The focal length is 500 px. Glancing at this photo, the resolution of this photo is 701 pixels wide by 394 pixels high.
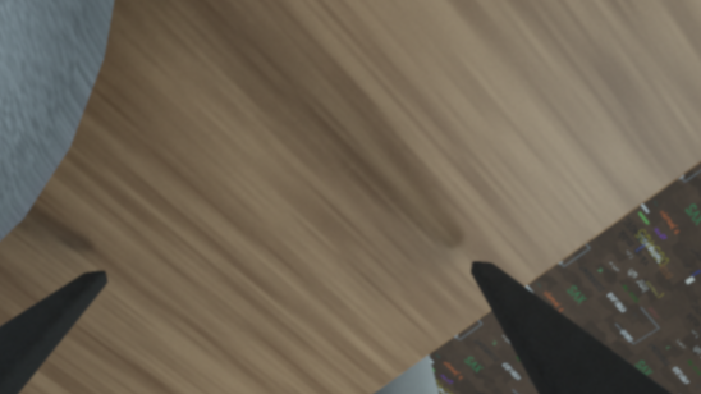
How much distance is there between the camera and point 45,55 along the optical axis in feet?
0.276

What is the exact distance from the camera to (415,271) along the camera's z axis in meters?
0.125

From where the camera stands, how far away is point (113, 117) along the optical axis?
0.107 metres

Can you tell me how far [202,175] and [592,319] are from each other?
1343 millimetres

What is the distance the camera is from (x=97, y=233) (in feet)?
0.387

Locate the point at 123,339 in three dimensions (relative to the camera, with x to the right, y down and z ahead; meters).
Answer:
(-0.060, 0.038, 0.131)

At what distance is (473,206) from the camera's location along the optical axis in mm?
118

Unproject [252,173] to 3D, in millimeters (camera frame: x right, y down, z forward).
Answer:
(-22, -5, 113)

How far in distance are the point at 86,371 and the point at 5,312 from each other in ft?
0.085

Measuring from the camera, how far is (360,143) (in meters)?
0.111

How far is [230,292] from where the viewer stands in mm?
126

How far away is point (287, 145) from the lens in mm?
111

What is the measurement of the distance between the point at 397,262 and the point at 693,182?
1.242 meters

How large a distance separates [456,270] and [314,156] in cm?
4.5

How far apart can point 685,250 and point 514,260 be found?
1296 millimetres

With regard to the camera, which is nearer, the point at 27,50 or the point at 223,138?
the point at 27,50

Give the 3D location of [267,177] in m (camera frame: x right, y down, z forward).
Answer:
(-0.019, -0.005, 0.114)

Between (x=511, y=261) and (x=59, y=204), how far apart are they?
0.109 metres

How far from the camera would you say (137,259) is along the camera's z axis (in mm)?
121
